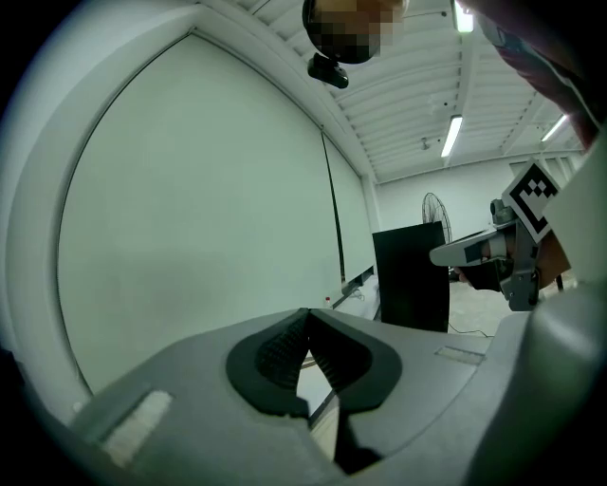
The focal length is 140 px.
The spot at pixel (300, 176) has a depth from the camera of 1016 millimeters.
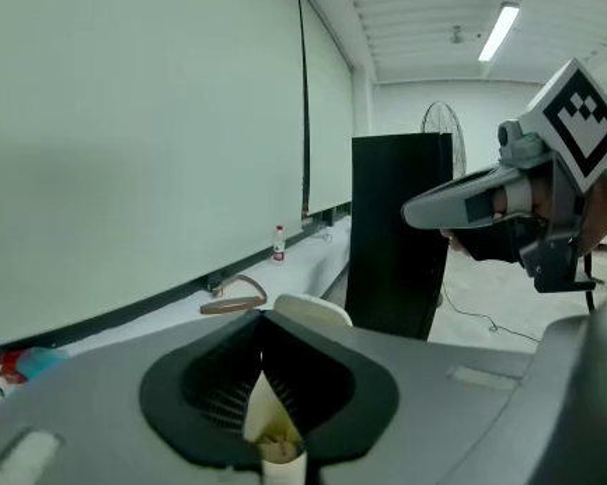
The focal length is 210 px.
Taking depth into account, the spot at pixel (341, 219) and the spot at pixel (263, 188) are 1758 millimeters apart.
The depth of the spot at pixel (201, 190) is 666 millimeters.
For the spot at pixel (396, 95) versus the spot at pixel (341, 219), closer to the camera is the spot at pixel (341, 219).
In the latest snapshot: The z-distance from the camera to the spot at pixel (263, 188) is 1009 millimeters.
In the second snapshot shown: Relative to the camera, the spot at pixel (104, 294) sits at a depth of 414 millimeters.
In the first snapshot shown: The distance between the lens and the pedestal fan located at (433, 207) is 1131 millimeters.
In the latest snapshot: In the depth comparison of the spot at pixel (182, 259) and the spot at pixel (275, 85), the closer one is the spot at pixel (182, 259).
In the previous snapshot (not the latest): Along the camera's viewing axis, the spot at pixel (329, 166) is 1519 millimeters out.
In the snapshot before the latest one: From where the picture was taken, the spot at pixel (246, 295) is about 572 millimeters away.
